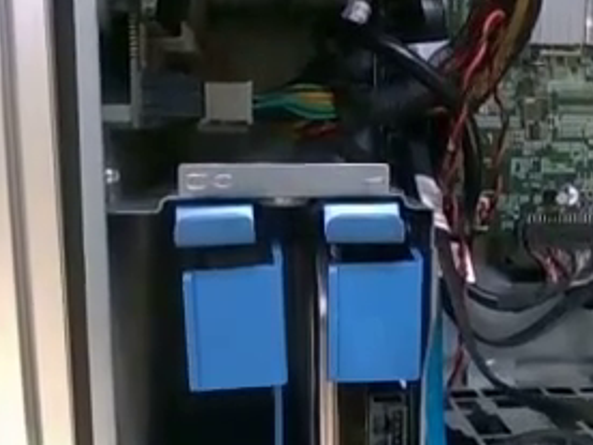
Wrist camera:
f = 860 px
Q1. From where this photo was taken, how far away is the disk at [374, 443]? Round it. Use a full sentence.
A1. The distance from the camera to the disk at [374, 443] comes out to 7 inches.

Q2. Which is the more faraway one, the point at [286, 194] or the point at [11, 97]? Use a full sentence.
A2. Of the two, the point at [286, 194] and the point at [11, 97], the farther is the point at [11, 97].

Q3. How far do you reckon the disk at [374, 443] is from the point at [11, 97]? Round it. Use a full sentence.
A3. The distance from the disk at [374, 443] to the point at [11, 97] is 8 inches.

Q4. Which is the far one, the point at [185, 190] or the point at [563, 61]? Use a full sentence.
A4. Of the point at [185, 190] and the point at [563, 61], the more remote from the camera is the point at [563, 61].

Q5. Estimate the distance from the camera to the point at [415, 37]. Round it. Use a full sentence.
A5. Along the camera's viewing axis, the point at [415, 37] is 11 inches out.

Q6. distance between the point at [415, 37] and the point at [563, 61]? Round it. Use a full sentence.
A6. Taking depth into account, the point at [415, 37] and the point at [563, 61] are 3 inches apart.

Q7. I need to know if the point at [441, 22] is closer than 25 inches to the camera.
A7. yes

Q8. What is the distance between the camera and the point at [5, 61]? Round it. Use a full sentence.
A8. The point at [5, 61] appears at a camera distance of 12 inches.

